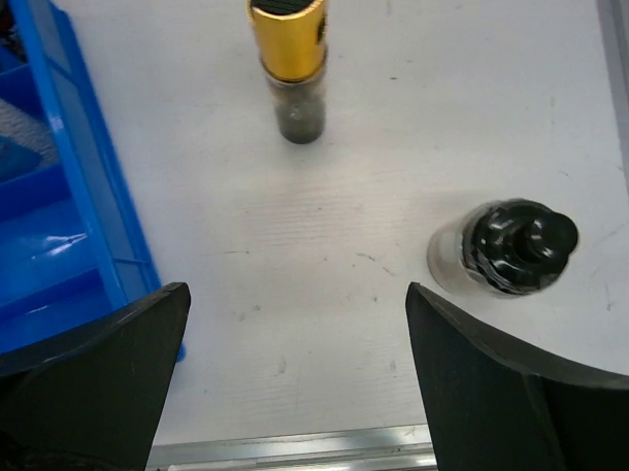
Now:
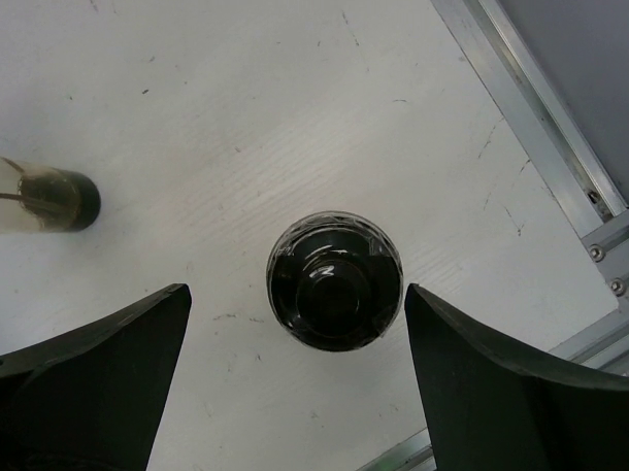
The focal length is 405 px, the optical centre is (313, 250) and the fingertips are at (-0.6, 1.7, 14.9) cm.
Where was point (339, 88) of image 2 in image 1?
[526, 144]
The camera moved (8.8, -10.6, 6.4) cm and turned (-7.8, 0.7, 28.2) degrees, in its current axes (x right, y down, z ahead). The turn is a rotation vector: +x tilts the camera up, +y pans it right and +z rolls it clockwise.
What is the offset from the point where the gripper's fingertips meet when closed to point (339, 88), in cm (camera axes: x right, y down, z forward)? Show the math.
In image 1: (526, 144)
Lens distortion: small
With the camera's turn undone = (526, 144) rotated by (7.8, -0.7, -28.2) degrees = (440, -9)
Shift in x = 440 - 339 = 101 px
Pixels from centre = 440 - 313 = 127 px
Depth = (focal length * move right - pixels from centre * move ahead) / shift = (405 * 8.8 - 127 * 6.4) / 101 = (3564 - 812.8) / 101 = 2751.2 / 101 = 27.2 cm
Right of the camera = (x - centre x) * depth / focal length = (339 - 313) * 27.2 / 405 = 1.7 cm
Down from the camera = (y - centre y) * depth / focal length = (88 - 250) * 27.2 / 405 = -10.9 cm
From the fingertips = (right, down, depth) - fingertips = (1.7, -10.9, 27.2) - (-0.6, 1.7, 14.9) = (2.3, -12.6, 12.3) cm
Between the fingers? no
